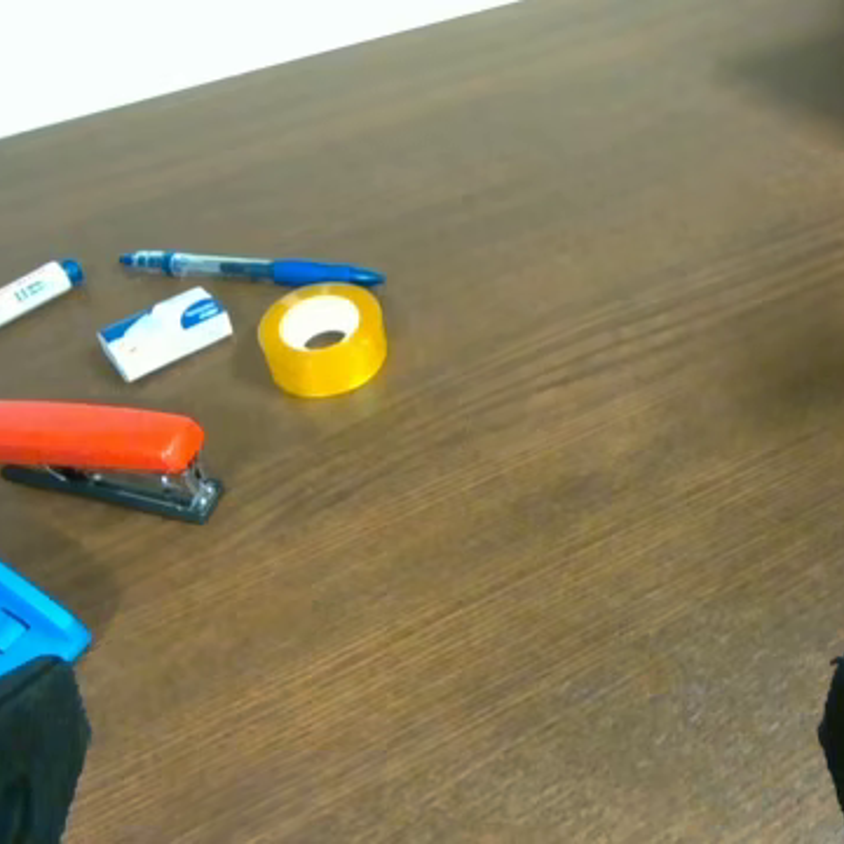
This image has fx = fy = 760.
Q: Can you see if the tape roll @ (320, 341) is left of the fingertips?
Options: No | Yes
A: Yes
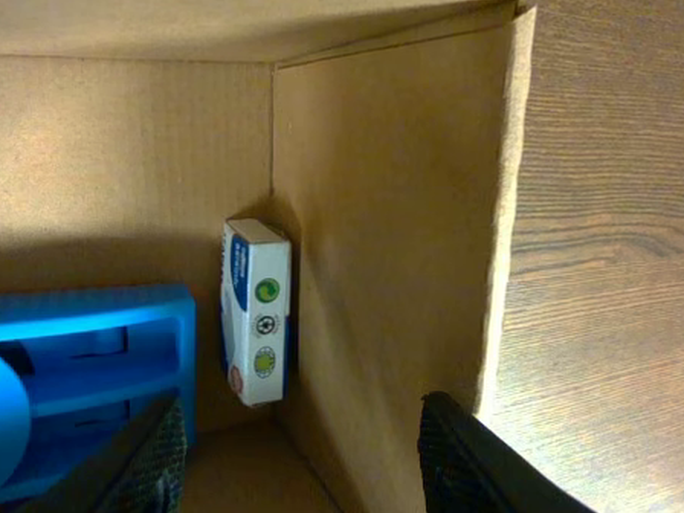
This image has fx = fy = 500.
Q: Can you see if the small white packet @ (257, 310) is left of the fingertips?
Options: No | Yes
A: Yes
